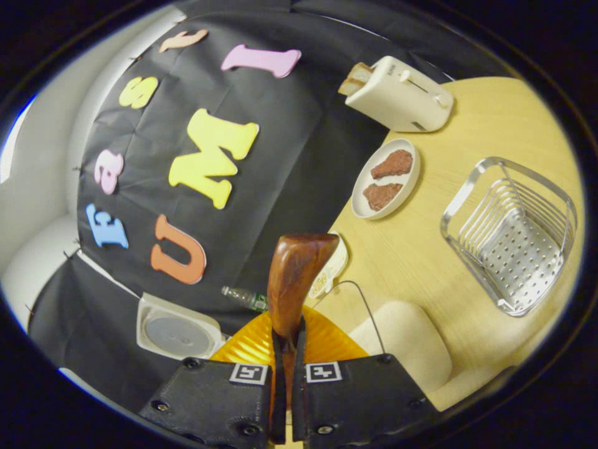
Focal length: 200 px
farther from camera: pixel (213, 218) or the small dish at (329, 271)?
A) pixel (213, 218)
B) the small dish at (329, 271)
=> A
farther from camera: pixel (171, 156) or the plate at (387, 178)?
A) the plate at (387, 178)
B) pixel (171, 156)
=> B
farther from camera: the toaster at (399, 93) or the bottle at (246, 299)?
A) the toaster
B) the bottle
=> B
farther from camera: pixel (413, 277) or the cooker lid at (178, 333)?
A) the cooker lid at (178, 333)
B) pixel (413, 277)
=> A
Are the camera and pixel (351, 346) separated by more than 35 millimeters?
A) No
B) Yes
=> B
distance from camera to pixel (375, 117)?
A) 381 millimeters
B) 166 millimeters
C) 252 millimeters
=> A
